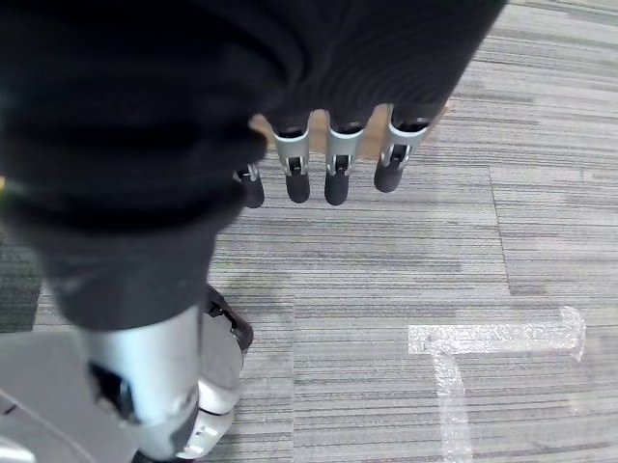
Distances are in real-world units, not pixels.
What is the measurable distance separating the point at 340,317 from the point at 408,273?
16.8 centimetres

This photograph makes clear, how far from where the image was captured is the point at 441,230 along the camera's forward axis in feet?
2.076

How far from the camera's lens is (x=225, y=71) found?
0.185 feet

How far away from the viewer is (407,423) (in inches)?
20.93

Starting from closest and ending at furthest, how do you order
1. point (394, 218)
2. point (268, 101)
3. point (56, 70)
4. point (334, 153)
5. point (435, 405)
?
point (56, 70) < point (268, 101) < point (334, 153) < point (435, 405) < point (394, 218)

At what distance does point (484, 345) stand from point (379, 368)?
21.8 cm

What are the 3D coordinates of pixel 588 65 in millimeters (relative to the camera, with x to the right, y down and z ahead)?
(755, -467, 758)

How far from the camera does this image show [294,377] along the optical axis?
53.8 cm

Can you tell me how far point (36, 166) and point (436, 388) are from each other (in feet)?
2.123

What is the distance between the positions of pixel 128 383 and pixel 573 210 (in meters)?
0.875

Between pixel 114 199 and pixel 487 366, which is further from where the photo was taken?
pixel 487 366

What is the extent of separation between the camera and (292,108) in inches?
3.14

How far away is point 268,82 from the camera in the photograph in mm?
63

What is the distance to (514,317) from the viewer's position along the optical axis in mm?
606

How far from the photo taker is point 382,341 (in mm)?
567

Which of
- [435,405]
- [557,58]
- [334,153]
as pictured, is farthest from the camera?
[557,58]

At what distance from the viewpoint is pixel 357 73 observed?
73mm

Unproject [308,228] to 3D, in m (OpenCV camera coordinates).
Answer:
(0.031, -0.039, 0.609)

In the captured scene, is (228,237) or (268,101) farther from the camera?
(228,237)

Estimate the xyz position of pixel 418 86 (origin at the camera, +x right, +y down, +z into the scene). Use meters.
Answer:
(0.032, -0.042, 0.078)

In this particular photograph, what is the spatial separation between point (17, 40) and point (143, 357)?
5.54 inches

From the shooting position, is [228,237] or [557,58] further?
[557,58]

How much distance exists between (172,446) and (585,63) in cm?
116.7
